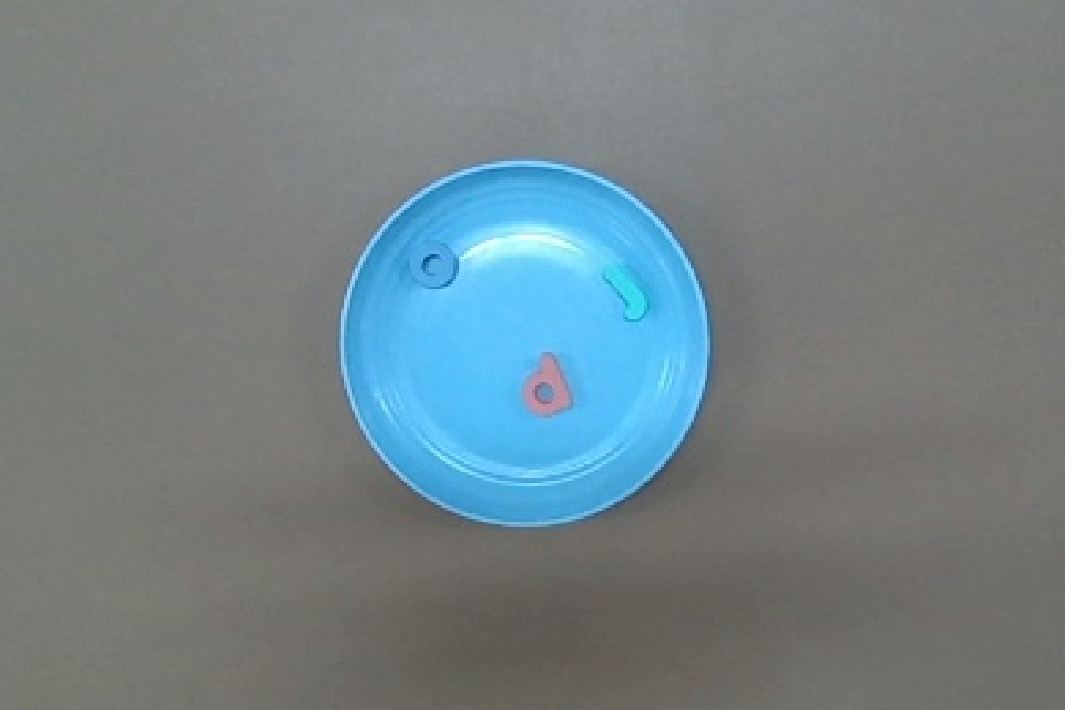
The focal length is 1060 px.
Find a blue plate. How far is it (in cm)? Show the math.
Location: (522, 334)
Endpoints: (342, 344), (708, 344)
Apparent span = 708 - 342 = 366 px
Physical span: about 19.7 cm
Depth = focal length * physical span / apparent span = 1060 * 19.7 / 366 = 57.1 cm
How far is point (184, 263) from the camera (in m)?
0.588
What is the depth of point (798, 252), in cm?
58.3
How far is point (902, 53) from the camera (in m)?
0.568
